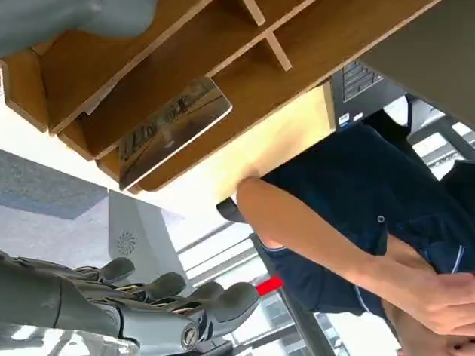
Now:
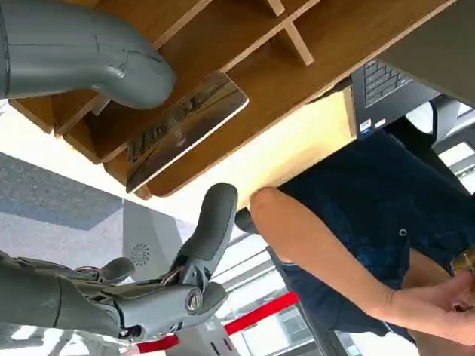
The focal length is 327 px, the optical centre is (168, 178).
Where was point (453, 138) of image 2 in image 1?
[427, 129]
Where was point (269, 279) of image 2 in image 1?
[251, 266]
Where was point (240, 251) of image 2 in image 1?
[222, 240]
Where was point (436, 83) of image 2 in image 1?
[405, 84]
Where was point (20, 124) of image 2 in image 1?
[9, 118]
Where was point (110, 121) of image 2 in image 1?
[102, 121]
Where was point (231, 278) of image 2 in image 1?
[213, 266]
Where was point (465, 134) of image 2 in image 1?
[438, 125]
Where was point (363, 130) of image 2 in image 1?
[341, 123]
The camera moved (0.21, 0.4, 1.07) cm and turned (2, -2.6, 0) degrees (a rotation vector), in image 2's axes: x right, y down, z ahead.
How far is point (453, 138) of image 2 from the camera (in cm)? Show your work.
In image 1: (427, 129)
Lens distortion: small
With the camera's turn undone = (427, 129) rotated by (-2, 2.6, 0) degrees = (451, 139)
Shift in x = 451 − 453 = -2 px, too small to triangulate
Depth ≈ 290.4 cm
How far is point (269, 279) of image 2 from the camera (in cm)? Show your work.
In image 1: (251, 266)
Lens distortion: small
With the camera's turn undone = (251, 266) rotated by (-2, 2.6, 0) degrees = (268, 280)
Shift in x = 268 − 269 = -1 px, too small to triangulate
Depth ≈ 379.2 cm
